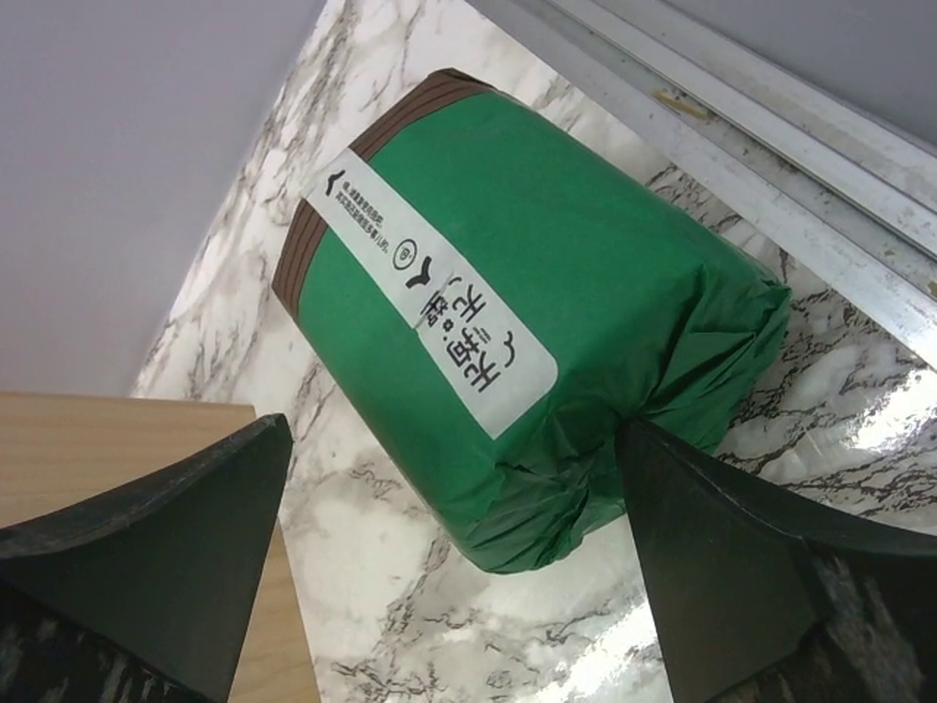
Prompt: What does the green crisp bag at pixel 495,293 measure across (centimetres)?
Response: 8.7

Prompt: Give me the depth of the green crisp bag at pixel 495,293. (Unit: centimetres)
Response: 12.2

